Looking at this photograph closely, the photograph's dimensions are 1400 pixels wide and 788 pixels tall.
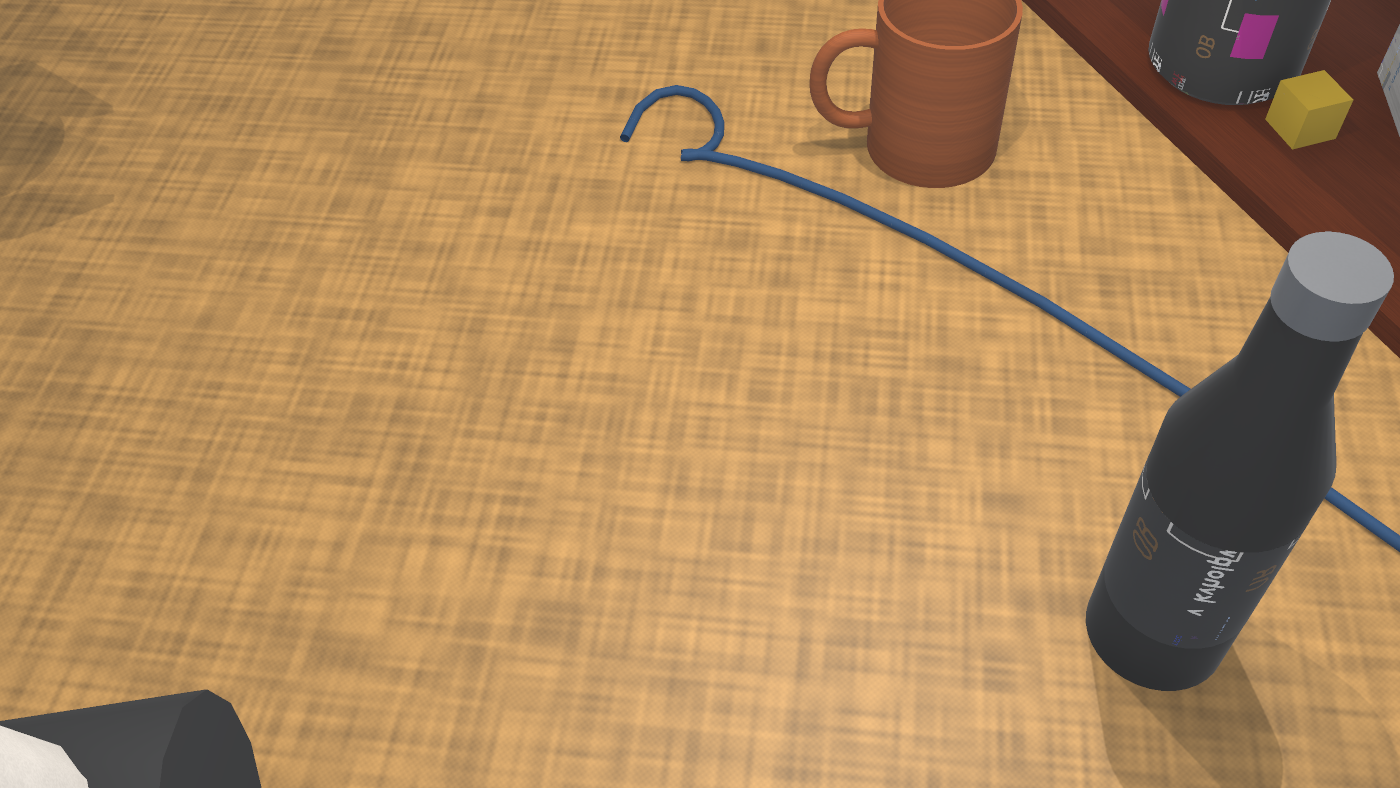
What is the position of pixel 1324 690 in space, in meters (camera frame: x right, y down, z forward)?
(0.267, 0.127, 0.540)

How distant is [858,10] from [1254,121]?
10.39 inches

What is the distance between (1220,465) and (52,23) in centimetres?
82.4

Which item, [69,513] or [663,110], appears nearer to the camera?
[69,513]

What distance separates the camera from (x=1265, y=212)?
703 mm

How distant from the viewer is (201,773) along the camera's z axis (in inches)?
15.44

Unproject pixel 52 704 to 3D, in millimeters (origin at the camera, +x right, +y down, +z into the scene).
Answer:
(-288, 138, 560)

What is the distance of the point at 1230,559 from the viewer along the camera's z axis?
45.7cm

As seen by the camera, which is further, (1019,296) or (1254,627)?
(1019,296)

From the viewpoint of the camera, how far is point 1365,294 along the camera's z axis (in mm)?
372

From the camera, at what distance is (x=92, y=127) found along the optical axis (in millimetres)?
808

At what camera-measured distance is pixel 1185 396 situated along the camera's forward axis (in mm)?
455

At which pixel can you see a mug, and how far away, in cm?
[930, 86], 68.6 cm

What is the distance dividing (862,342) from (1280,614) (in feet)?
0.785

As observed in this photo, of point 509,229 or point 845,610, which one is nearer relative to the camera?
point 845,610

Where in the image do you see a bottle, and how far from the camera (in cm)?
(1236, 474), 42.9 cm

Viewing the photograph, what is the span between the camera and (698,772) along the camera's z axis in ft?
1.736

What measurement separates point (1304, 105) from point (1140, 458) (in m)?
0.247

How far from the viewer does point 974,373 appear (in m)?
0.655
